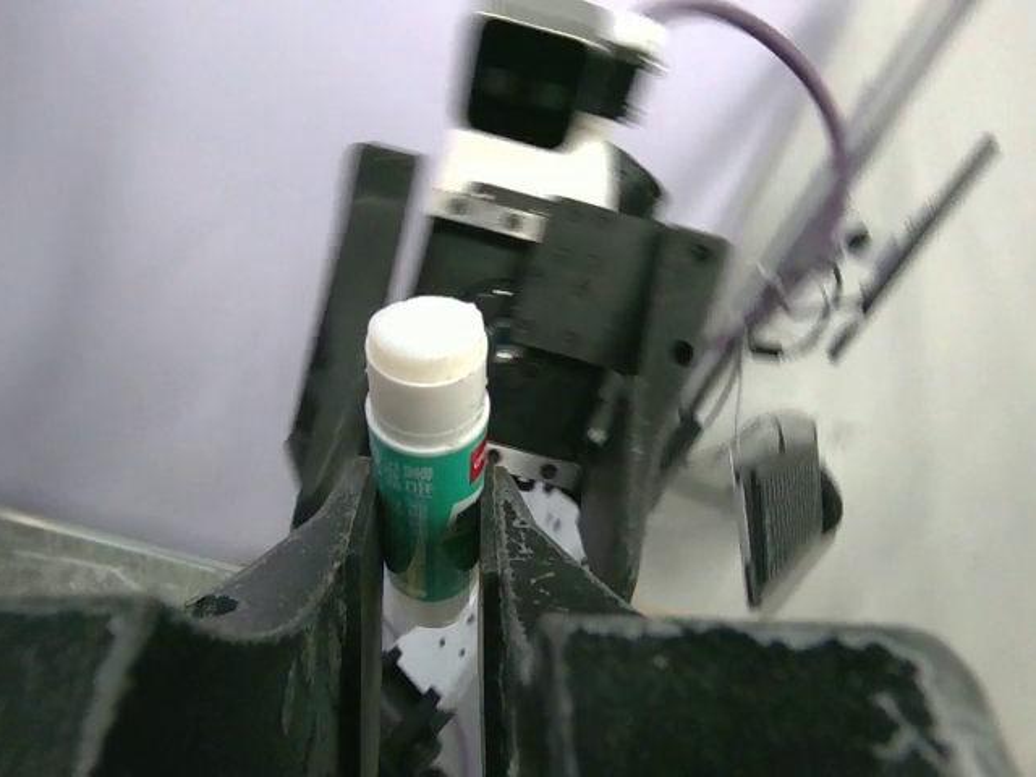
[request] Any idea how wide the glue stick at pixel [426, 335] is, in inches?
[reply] About 0.7in across.
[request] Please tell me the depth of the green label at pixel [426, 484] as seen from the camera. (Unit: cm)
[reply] Depth: 10.8cm.
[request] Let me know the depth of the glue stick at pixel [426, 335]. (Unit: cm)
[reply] Somewhere near 9.5cm.
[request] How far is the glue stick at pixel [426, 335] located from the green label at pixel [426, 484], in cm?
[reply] About 2.6cm.
